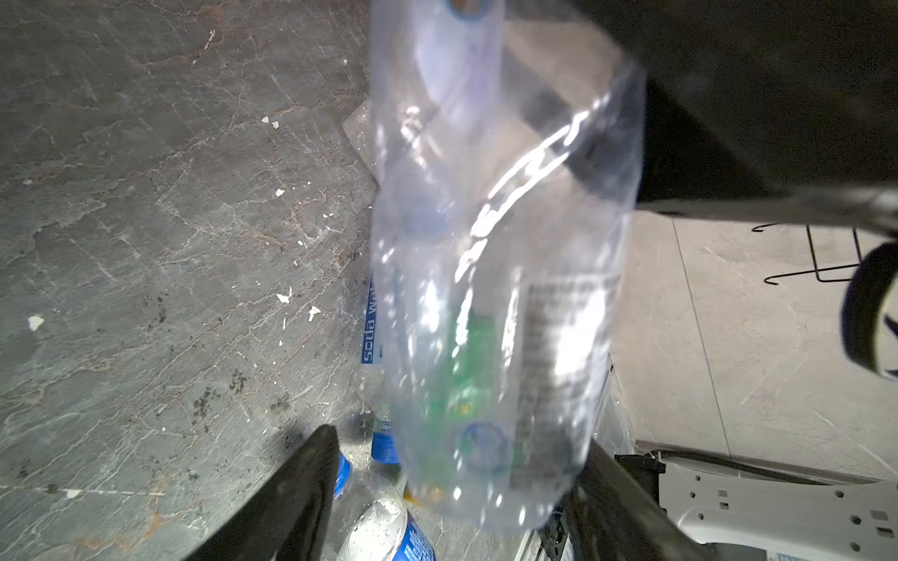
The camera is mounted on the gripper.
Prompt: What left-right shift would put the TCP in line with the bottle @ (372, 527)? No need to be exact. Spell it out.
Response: five centimetres to the left

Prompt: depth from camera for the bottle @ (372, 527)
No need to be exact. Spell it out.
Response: twenty-two centimetres

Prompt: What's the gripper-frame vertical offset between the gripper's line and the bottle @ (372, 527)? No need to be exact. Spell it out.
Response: seventeen centimetres down

